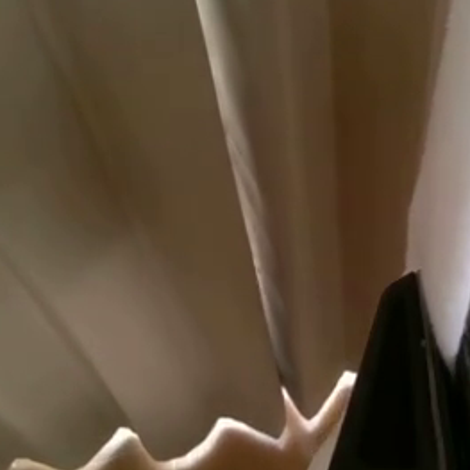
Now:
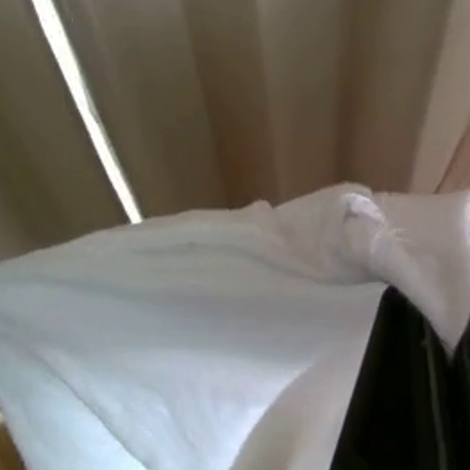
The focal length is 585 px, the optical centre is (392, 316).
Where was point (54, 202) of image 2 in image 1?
[168, 219]
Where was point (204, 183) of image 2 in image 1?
[325, 184]
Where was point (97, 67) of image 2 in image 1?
[238, 46]
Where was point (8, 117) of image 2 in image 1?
[132, 117]
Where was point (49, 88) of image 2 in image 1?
[182, 77]
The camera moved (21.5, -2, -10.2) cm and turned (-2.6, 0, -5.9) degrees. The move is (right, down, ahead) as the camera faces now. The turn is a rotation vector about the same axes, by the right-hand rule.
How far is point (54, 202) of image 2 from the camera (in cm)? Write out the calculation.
Match in image 1: (168, 219)
Lens distortion: small
With the camera's turn undone = (168, 219) rotated by (2.6, 0, 5.9) degrees = (179, 169)
Shift in x = 179 - 54 = 125 px
Pixels from centre = 179 - 392 = -213 px
Depth = (focal length * move right - pixels from centre * move ahead) / shift = (585 * 21.5 - (-213) * (-10.2)) / 125 = (12577.5 - 2172.6) / 125 = 10404.9 / 125 = 83.2 cm
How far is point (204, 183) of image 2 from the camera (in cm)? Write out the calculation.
Match in image 1: (325, 184)
Lens distortion: small
With the camera's turn undone = (325, 184) rotated by (2.6, 0, 5.9) degrees = (340, 150)
Shift in x = 340 - 204 = 136 px
Pixels from centre = 340 - 392 = -52 px
Depth = (focal length * move right - pixels from centre * move ahead) / shift = (585 * 21.5 - (-52) * (-10.2)) / 136 = (12577.5 - 530.4) / 136 = 12047.1 / 136 = 88.6 cm
